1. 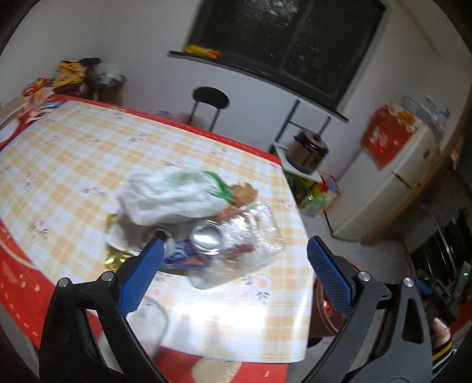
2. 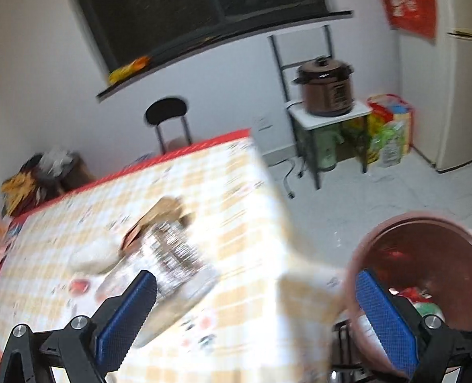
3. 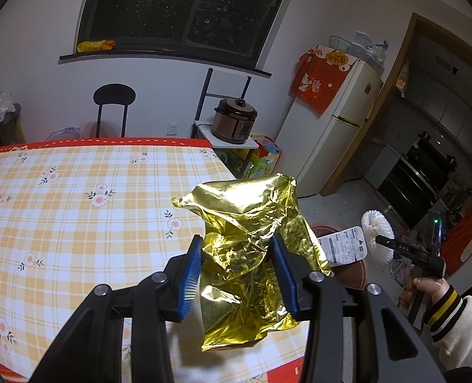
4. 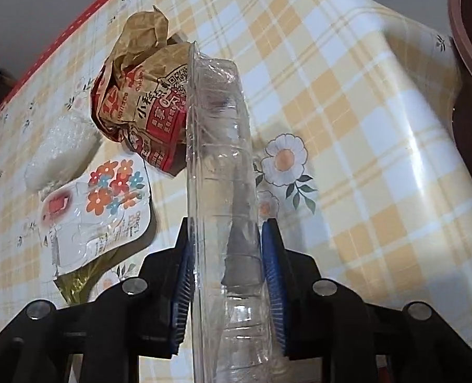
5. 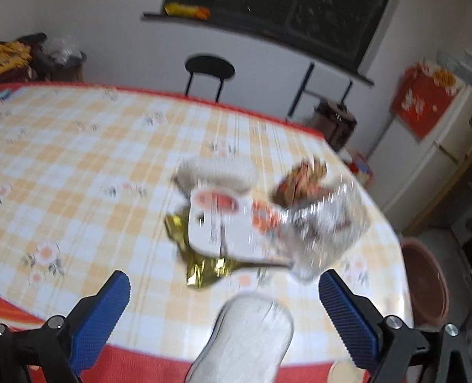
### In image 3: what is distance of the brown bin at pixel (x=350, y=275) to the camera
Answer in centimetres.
Roughly 51.4 cm from the viewpoint.

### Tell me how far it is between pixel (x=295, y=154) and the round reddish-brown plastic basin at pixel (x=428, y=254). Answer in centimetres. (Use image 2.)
Estimated: 139.2 cm.

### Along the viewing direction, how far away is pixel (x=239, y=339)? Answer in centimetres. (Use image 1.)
Approximately 22.2 cm.

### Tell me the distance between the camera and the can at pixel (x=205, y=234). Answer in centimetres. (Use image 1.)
Approximately 26.3 cm.

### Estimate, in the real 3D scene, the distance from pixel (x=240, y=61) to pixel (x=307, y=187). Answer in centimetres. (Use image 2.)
Around 83.8 cm.

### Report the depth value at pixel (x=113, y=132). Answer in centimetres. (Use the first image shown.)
It's about 46.8 cm away.

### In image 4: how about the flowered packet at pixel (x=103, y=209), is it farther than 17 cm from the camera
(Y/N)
Y

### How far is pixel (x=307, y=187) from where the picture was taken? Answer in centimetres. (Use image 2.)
143.6 cm or so.

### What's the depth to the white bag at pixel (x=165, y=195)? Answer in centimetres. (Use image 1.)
The camera is 20.3 cm from the white bag at pixel (x=165, y=195).

